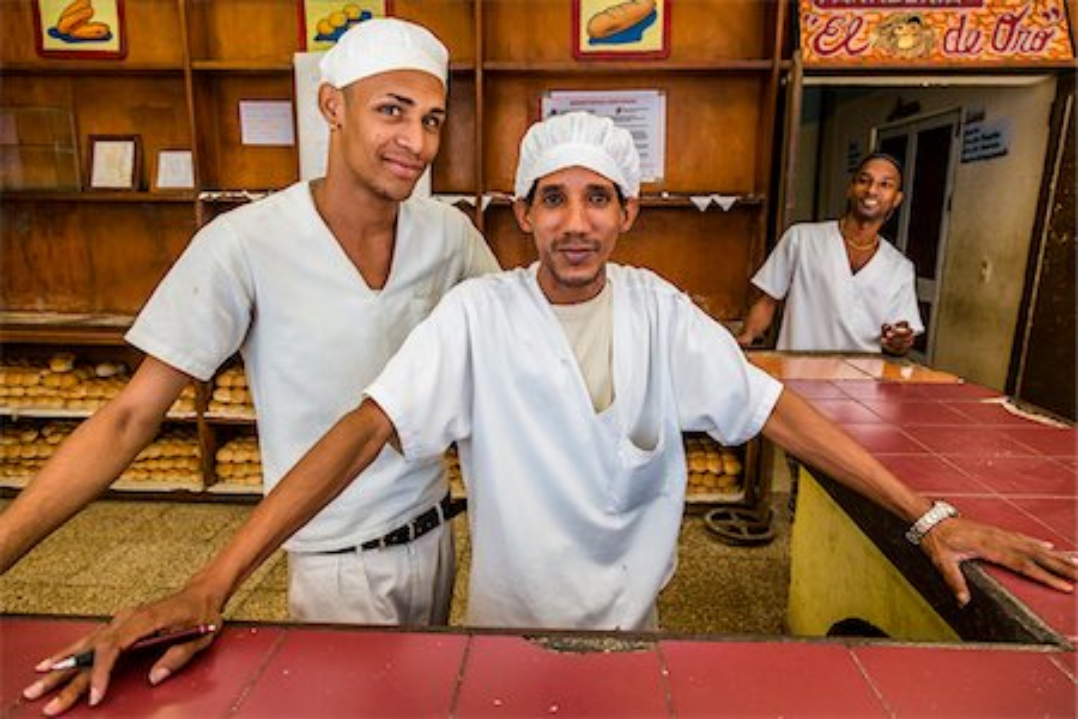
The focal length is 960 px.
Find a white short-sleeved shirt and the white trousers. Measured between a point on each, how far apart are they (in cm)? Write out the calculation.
White short-sleeved shirt: pixel (568, 454), depth ≈ 151.3 cm
White trousers: pixel (374, 583), depth ≈ 167.4 cm
Offset in the image plane ≈ 41.2 cm
Depth offset = 167.4 − 151.3 = 16.1 cm
Straight-line distance = √(offset in the image plane² + depth offset²) = √(41.2² + 16.1²) = 44.2 cm
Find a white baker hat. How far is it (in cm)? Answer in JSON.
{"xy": [384, 51], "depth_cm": 160.5}
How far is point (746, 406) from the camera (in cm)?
154.9
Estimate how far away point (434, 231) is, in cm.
174.1
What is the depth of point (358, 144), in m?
1.60
